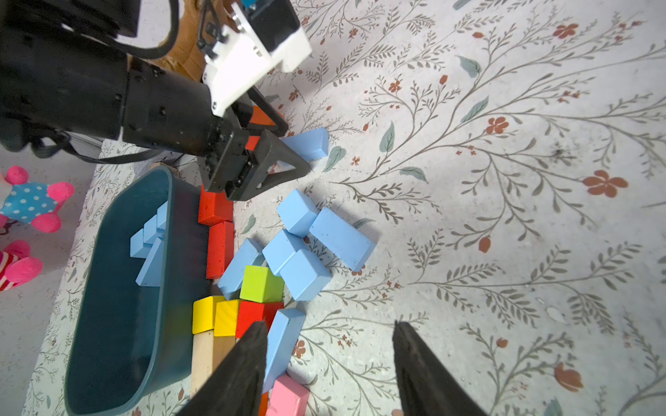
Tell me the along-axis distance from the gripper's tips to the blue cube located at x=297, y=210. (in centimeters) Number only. 13.8
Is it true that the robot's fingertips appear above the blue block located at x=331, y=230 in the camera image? No
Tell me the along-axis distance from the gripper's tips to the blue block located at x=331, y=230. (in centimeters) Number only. 12.4
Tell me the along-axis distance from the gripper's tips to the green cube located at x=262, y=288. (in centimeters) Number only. 10.0
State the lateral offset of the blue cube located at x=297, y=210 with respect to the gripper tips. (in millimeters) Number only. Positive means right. -34
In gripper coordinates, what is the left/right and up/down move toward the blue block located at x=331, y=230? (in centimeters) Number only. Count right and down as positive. [-0.1, 3.1]
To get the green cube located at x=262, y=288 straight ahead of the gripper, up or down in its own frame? down
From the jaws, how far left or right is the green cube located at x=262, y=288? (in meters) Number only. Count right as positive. -0.066
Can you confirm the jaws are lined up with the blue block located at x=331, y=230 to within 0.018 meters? No
